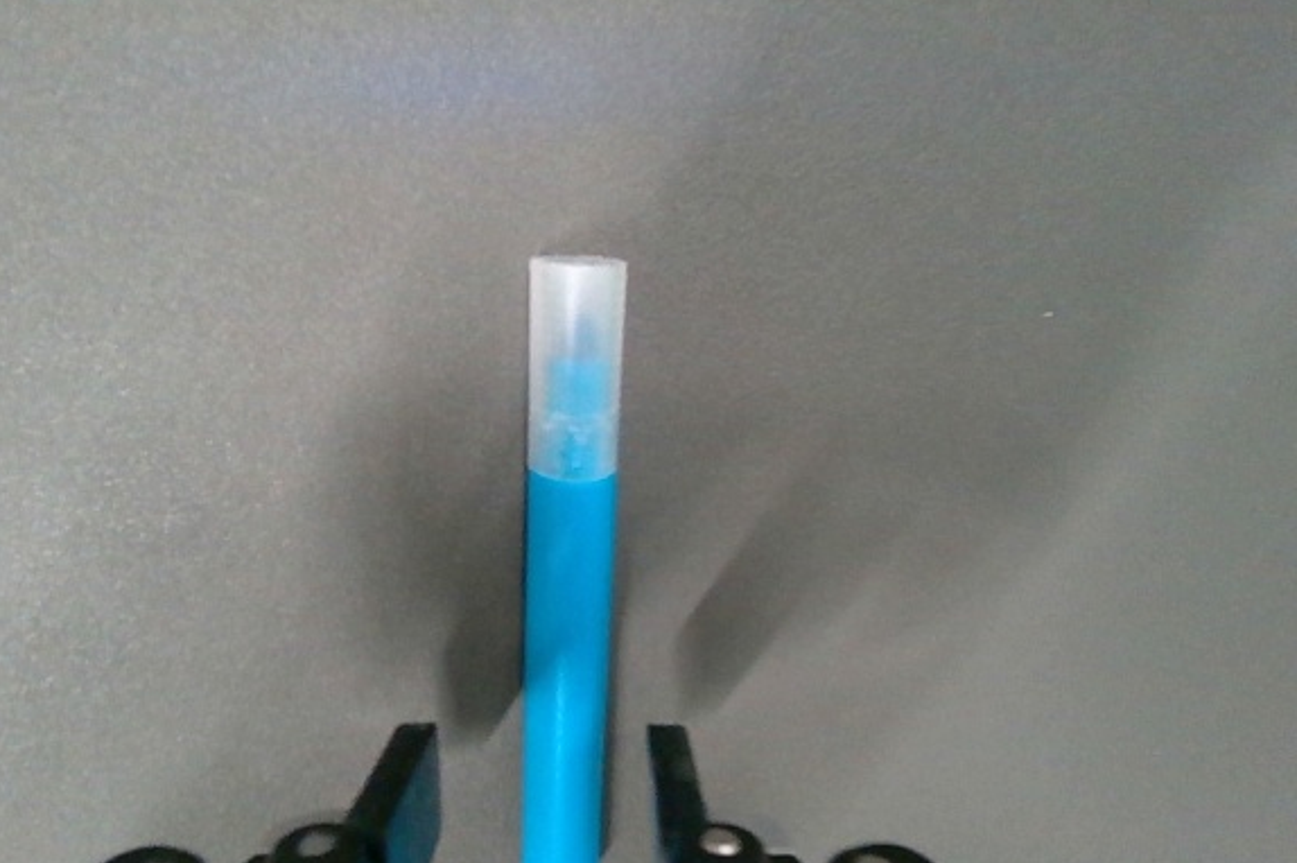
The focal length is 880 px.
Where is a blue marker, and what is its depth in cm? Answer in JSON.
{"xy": [575, 633], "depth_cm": 15.5}
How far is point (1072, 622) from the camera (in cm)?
19.1
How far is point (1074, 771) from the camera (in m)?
0.205
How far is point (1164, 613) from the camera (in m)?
0.195
